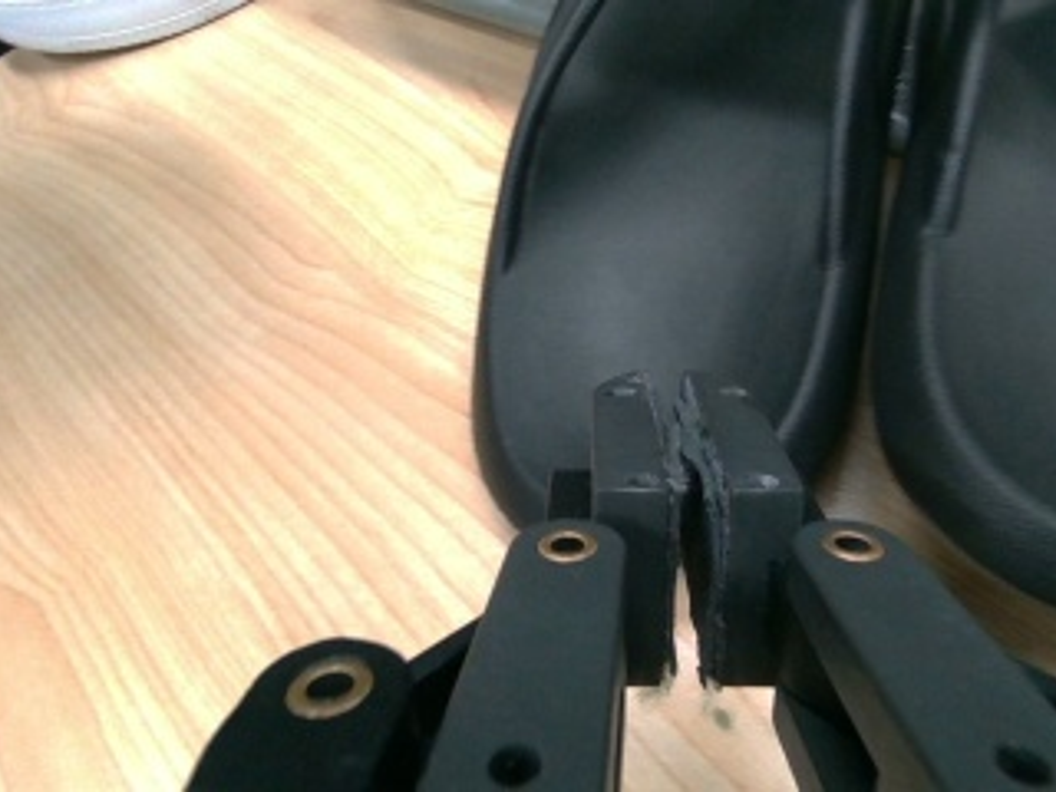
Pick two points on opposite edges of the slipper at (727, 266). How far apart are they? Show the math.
True size ≈ 9.1 cm
Edge pixels: (492, 240), (866, 282)
Size in pixels = √((866 − 492)² + (282 − 240)²) = 376 px
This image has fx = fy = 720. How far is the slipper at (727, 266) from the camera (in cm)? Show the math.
Depth = focal length × true size / size in pixels = 720 × 9.1 / 376 = 17.4 cm
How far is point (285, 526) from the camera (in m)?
0.187
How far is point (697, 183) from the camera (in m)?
0.177
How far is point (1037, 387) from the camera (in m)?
0.116
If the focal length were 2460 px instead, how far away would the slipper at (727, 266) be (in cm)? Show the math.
Depth = focal length × true size / size in pixels = 2460 × 9.1 / 376 = 59.5 cm
